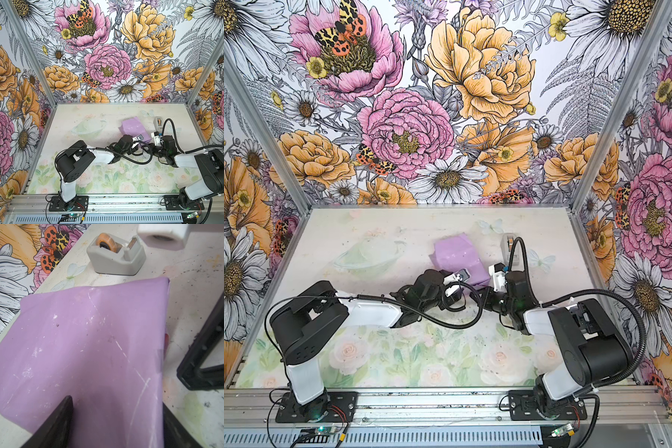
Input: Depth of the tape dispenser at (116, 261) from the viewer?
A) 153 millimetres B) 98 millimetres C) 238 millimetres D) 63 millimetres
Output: C
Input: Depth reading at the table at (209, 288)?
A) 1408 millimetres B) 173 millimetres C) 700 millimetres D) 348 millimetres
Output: B
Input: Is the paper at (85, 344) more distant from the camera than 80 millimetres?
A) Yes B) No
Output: A
